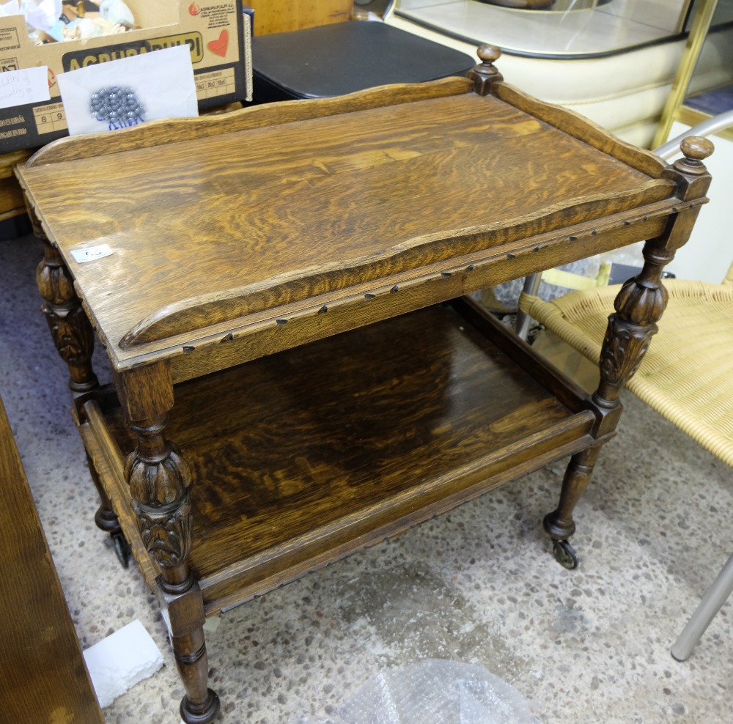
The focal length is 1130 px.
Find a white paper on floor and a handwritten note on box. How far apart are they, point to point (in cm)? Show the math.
White paper on floor: pixel (122, 662), depth ~ 156.2 cm
Handwritten note on box: pixel (129, 91), depth ~ 140.8 cm
Gap across the image ~ 75.0 cm
Depth gap = 156.2 - 140.8 = 15.4 cm
Total distance = sqrt(gap across the image**2 + depth gap**2) = sqrt(75.0**2 + 15.4**2) = 76.6 cm
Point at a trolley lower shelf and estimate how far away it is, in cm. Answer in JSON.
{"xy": [347, 443], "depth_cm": 151.6}
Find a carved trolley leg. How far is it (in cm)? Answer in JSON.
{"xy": [632, 338], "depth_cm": 145.9}
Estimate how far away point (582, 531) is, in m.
1.81
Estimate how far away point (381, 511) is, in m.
1.40
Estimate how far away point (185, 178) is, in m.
1.35
